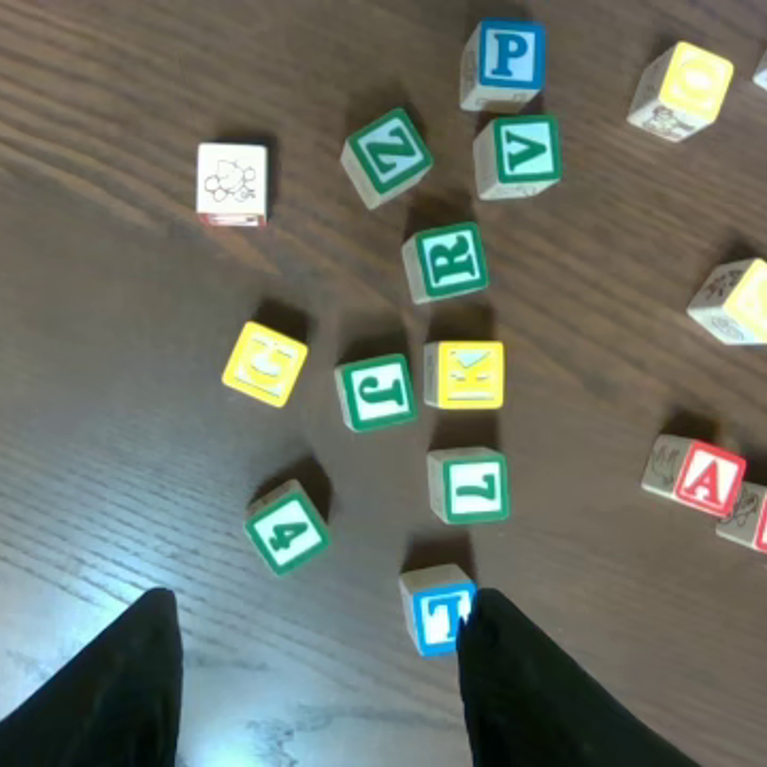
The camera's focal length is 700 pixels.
### If you nudge a selection box from the red-edged block @ x=710, y=469 to the yellow block @ x=260, y=369 on this image using arrow keys, do you press left or right?
Left

### If this image were projected onto a thin screen and watched from behind the screen, would the yellow block @ x=260, y=369 appear to the right or left of the red-edged block @ x=710, y=469?
Right

